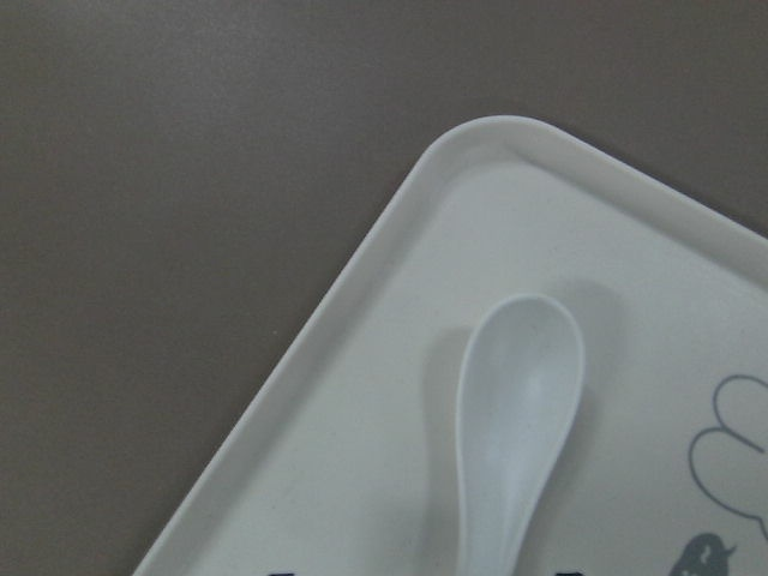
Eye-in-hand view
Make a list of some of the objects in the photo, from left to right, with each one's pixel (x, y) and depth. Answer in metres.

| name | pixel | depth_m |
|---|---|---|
| white tray | [342, 463] | 0.177 |
| white spoon | [519, 395] | 0.180 |

